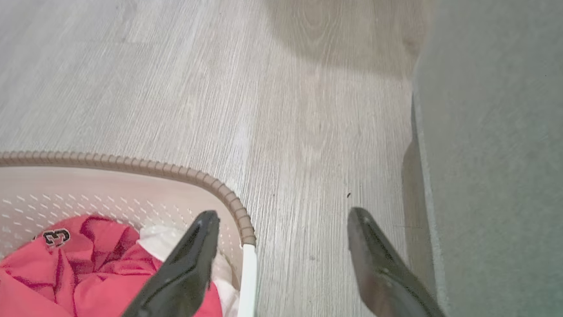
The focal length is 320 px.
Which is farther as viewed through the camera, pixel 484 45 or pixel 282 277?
pixel 282 277

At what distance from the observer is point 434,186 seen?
271 mm

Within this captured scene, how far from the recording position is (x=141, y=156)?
0.43m

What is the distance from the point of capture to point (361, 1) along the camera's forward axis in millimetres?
602

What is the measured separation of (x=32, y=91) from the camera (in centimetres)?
50.6

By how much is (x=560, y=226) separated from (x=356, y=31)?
486 mm

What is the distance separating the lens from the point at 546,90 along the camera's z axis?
0.16 metres

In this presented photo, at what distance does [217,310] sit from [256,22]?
0.49m

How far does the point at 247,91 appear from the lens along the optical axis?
492 millimetres

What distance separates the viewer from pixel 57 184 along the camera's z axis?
27.9 cm

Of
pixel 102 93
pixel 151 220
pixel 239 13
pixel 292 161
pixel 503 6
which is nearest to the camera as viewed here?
pixel 503 6

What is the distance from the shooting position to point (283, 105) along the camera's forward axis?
0.47 metres

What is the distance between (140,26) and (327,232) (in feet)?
1.64

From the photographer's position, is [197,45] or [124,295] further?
[197,45]

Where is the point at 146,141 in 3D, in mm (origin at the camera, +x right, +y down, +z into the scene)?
(-190, -24, 447)

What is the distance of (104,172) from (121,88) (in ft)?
0.93

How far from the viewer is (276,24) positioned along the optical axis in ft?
1.88

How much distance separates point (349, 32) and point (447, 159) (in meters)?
0.37

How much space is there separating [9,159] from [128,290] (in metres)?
0.15

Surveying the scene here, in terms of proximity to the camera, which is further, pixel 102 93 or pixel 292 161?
pixel 102 93

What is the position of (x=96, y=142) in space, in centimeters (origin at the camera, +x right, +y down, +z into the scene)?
(-26.2, -2.3, 44.8)

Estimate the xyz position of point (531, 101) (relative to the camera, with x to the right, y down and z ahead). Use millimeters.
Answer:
(135, -31, 171)

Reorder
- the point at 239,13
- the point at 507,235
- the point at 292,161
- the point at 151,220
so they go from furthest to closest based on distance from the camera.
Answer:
the point at 239,13
the point at 292,161
the point at 151,220
the point at 507,235
